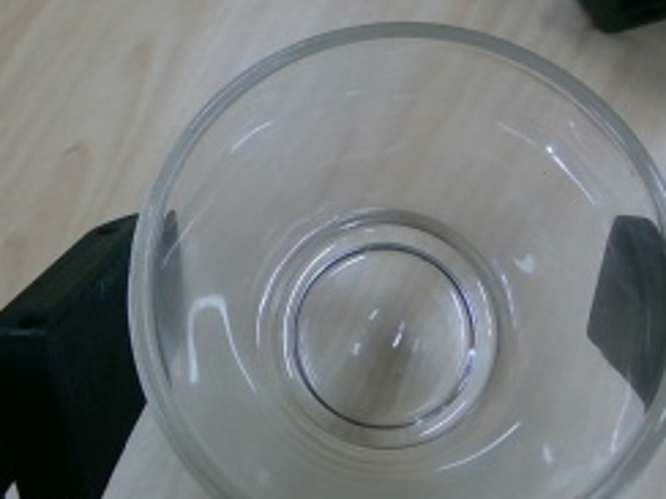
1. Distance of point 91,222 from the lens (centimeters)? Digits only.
22.0
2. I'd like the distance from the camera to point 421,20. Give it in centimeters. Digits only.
23.0
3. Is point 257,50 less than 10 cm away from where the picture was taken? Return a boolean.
False
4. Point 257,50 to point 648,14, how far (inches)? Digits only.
5.6
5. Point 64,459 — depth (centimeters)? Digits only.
7.2
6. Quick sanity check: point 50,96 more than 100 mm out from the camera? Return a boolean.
True
